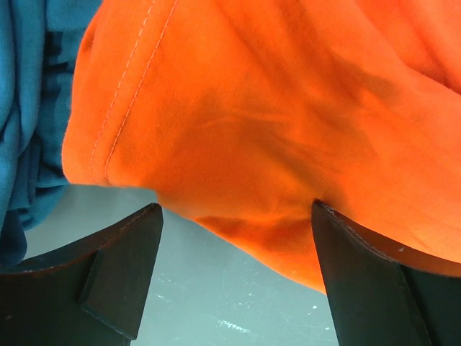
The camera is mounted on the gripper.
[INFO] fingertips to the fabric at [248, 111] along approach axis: 1.3 cm
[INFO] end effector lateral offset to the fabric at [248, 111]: right 0.5 cm
